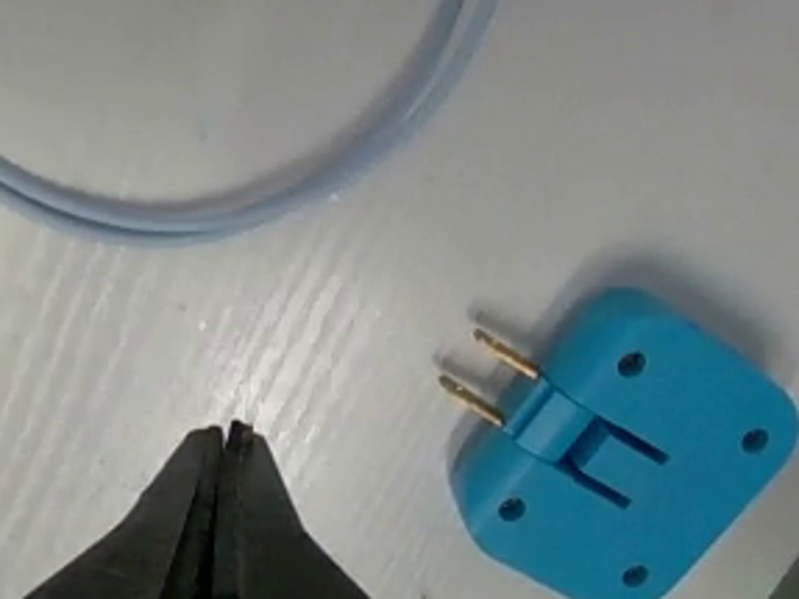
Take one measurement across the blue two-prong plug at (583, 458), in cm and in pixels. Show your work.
Physical size ≈ 6.5 cm
Endpoints: (503, 562), (690, 322)
Size in the image = √((690 - 503)² + (562 - 322)²) = 304 px
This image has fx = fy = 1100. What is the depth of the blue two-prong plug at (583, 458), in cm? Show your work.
Distance from the camera = focal length · physical size / size in the image = 1100 · 6.5 / 304 = 23.5 cm
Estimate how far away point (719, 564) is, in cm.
26.5
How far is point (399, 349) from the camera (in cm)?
23.4
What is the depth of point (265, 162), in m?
0.216
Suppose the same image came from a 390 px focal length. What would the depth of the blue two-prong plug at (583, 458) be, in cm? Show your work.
Distance from the camera = focal length · physical size / size in the image = 390 · 6.5 / 304 = 8.3 cm
